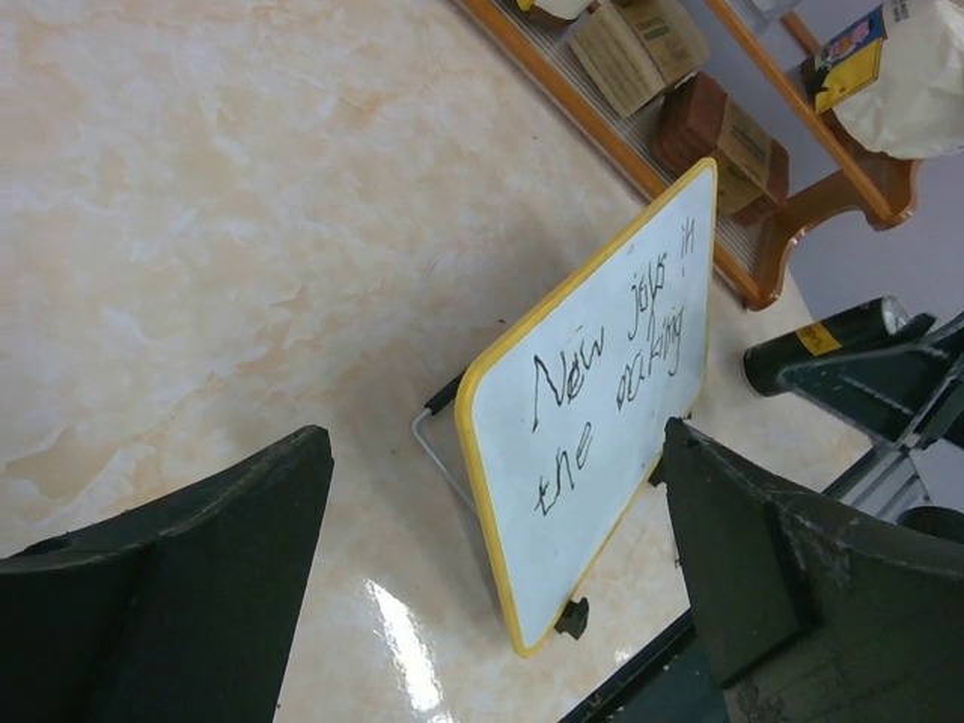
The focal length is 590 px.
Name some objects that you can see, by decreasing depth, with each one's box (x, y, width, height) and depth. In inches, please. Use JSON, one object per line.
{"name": "wooden shelf rack", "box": [456, 0, 463, 310], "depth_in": 26.6}
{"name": "reddish-brown box", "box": [652, 72, 137, 154], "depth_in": 23.0}
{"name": "brown cardboard box", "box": [571, 0, 138, 117], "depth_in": 22.5}
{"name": "blue and yellow packet", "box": [806, 6, 81, 107], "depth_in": 20.3}
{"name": "white plastic bag", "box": [833, 0, 131, 158], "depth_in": 19.4}
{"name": "whiteboard with yellow frame", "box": [455, 160, 262, 497], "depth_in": 12.2}

